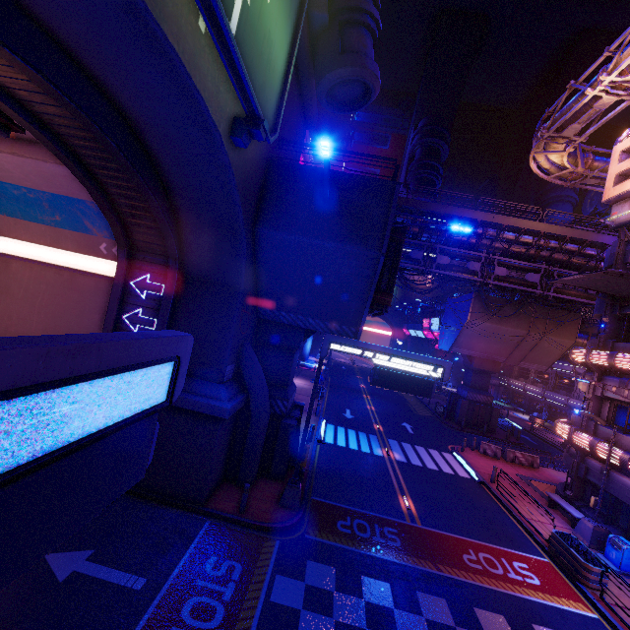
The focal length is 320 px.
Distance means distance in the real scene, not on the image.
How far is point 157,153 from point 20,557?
977cm

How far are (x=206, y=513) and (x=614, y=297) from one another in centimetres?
2368

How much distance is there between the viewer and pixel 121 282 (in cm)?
1240

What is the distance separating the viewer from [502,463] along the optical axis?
2419 centimetres

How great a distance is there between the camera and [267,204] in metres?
12.0

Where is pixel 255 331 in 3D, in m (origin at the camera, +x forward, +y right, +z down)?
(15.53, -2.94, 0.80)

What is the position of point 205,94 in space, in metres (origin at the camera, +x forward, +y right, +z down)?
(6.90, -2.40, -4.84)

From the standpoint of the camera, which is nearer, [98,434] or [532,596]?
[98,434]

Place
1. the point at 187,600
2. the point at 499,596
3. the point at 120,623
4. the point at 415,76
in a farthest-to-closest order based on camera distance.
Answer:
1. the point at 415,76
2. the point at 499,596
3. the point at 187,600
4. the point at 120,623

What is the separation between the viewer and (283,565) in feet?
33.2

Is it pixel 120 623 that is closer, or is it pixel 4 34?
pixel 4 34

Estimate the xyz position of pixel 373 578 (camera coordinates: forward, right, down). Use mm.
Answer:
(10422, 1938, 8712)

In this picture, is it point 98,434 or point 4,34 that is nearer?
point 98,434

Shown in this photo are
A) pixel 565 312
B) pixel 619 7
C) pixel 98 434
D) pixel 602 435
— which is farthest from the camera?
pixel 619 7

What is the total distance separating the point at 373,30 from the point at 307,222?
8057 mm

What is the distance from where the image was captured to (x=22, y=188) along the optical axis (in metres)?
11.7

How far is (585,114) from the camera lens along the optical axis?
1973 centimetres

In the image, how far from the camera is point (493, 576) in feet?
38.6

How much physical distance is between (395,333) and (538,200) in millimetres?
36486

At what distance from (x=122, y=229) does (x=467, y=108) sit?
92672 millimetres

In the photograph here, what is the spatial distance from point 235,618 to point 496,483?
18239 mm

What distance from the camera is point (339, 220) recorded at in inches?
465

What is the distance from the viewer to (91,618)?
737 cm
